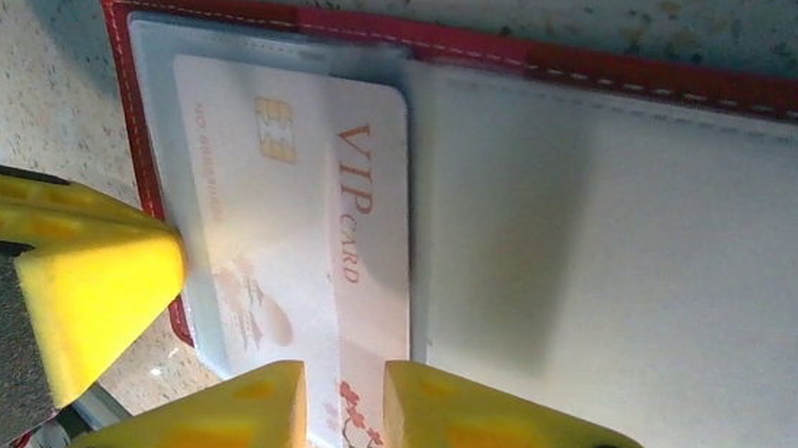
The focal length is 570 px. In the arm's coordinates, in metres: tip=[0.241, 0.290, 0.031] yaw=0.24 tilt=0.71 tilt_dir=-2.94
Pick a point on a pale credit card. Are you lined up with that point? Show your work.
Pale credit card: at (296, 154)
Where the gripper would land, going straight down: (403, 337)
Error right in the picture: about -0.022 m
Error up in the picture: about 0.031 m
Picture right, in the arm's axes = (cos(yaw), sin(yaw)) = (cos(0.24), sin(0.24)) = (0.971, 0.238)
Picture up, in the arm's axes = (-sin(yaw), cos(yaw)) = (-0.238, 0.971)
Move = error right * picture right + error up * picture up = -0.022 * (0.971, 0.238) + 0.031 * (-0.238, 0.971) = (-0.029, 0.025) m
Goal = tip + move = (0.241, 0.290) + (-0.029, 0.025) = (0.212, 0.315) m
Length of the move = sqrt((-0.029)^2 + 0.025^2) = 0.038 m
Lined up (within 0.02 m)? 0.038 >= 0.02, so no
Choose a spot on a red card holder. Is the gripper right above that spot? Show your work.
Red card holder: at (679, 84)
Where the gripper would land, going straight down: (403, 337)
Error right in the picture: about 0.033 m
Error up in the picture: about 0.053 m
Picture right, in the arm's axes = (cos(yaw), sin(yaw)) = (cos(0.24), sin(0.24)) = (0.971, 0.238)
Picture up, in the arm's axes = (-sin(yaw), cos(yaw)) = (-0.238, 0.971)
Move = error right * picture right + error up * picture up = 0.033 * (0.971, 0.238) + 0.053 * (-0.238, 0.971) = (0.019, 0.059) m
Goal = tip + move = (0.241, 0.290) + (0.019, 0.059) = (0.260, 0.349) m
Length of the move = sqrt(0.019^2 + 0.059^2) = 0.062 m
Lined up (within 0.02 m)? 0.062 >= 0.02, so no
